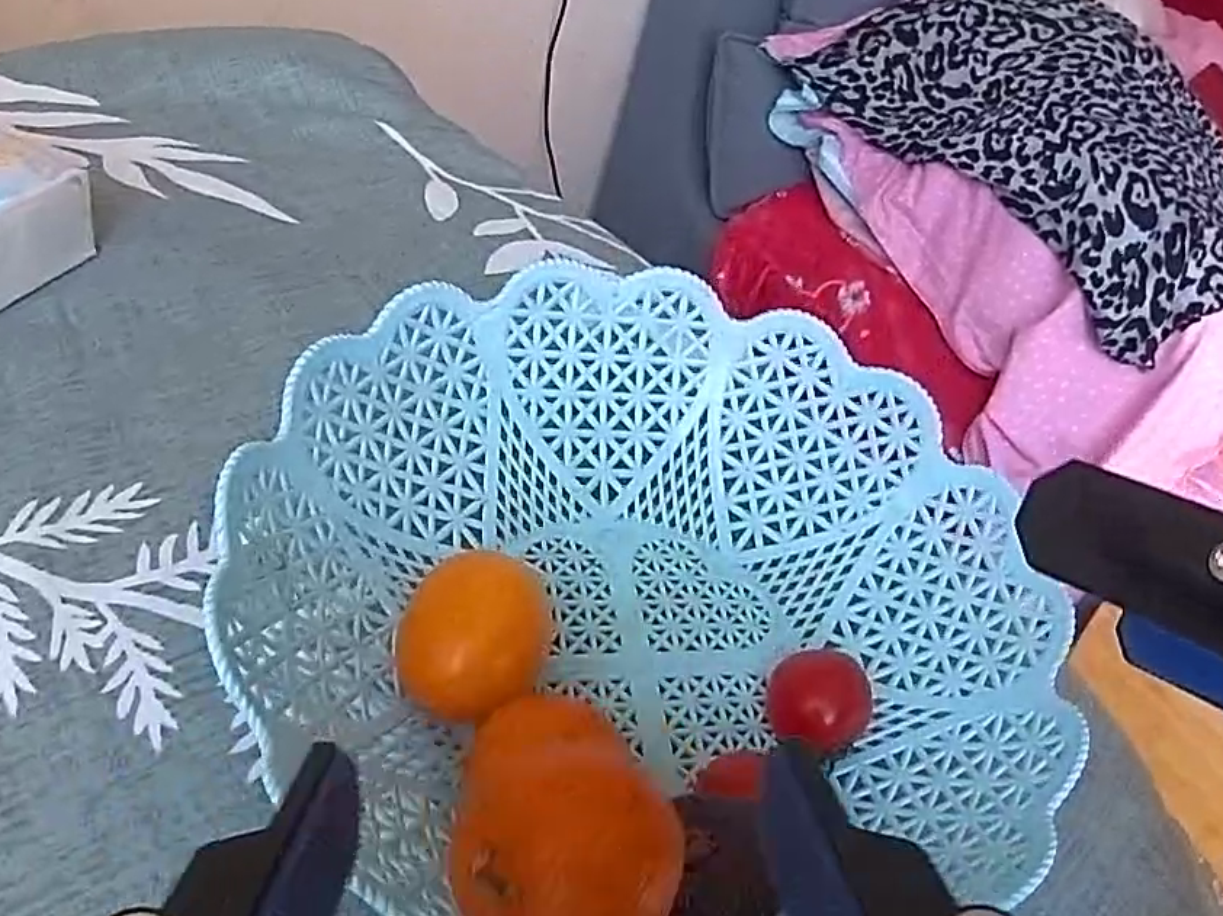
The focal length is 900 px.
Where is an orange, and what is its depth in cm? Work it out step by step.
Location: (475, 629)
Endpoints: (437, 716), (510, 558)
Apparent span = √((510 − 437)² + (716 − 558)²) = 174 px
Real span ≈ 4.1 cm
Depth = focal length × real span / apparent span = 900 × 4.1 / 174 = 21.2 cm
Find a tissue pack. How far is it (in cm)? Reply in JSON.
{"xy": [6, 230], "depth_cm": 26.2}
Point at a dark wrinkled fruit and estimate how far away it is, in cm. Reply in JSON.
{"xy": [725, 886], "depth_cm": 16.7}
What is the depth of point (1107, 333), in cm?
99.6
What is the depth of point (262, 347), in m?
0.30
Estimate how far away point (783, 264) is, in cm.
138.9
